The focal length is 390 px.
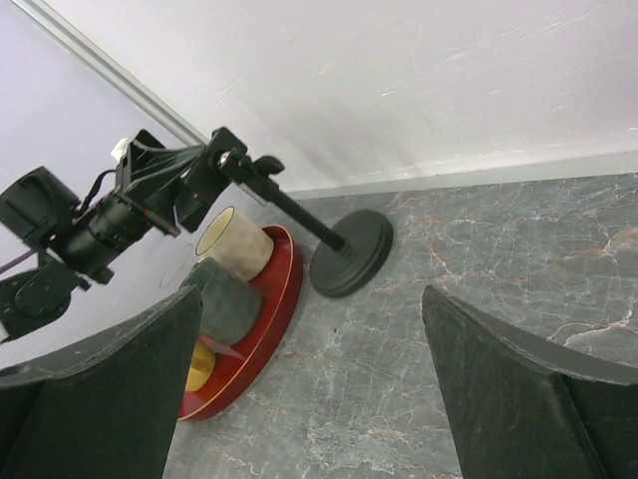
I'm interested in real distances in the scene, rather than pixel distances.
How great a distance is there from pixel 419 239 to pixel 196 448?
0.34m

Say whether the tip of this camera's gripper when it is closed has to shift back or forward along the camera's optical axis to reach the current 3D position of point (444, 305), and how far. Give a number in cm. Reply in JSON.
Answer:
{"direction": "back", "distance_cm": 2.3}

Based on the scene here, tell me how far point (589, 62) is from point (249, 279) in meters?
0.47

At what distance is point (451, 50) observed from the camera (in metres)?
0.30

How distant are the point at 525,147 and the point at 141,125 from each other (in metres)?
0.63

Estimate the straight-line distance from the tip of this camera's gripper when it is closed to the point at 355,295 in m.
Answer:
0.25

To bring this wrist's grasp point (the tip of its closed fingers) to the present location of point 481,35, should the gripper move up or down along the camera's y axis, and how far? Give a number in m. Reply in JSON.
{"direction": "up", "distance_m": 0.165}

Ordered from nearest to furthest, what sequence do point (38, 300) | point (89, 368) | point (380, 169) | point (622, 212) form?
point (89, 368)
point (622, 212)
point (38, 300)
point (380, 169)

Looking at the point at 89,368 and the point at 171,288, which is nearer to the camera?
the point at 89,368

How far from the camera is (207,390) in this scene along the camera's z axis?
1.613 ft

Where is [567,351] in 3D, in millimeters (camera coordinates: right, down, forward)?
(55, 24, 84)

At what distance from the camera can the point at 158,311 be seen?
11.4 centimetres

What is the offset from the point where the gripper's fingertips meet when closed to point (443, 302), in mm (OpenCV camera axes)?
(43, 0, -22)

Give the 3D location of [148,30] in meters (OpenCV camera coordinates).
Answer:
(-0.226, -0.280, 0.514)

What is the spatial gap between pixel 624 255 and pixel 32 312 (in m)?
0.49

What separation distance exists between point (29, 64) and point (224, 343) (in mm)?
544

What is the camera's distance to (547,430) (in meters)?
0.07

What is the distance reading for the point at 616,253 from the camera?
0.775 ft

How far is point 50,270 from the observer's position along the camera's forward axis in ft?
1.27

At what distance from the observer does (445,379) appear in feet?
0.41

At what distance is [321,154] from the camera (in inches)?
21.46

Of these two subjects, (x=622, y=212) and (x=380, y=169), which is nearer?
(x=622, y=212)

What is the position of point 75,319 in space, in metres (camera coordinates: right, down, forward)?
(-0.412, 0.135, 0.657)

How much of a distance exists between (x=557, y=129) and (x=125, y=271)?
0.68 m

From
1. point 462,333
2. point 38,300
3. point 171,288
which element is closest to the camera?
point 462,333

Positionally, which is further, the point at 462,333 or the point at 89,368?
the point at 462,333

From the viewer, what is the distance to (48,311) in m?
0.39
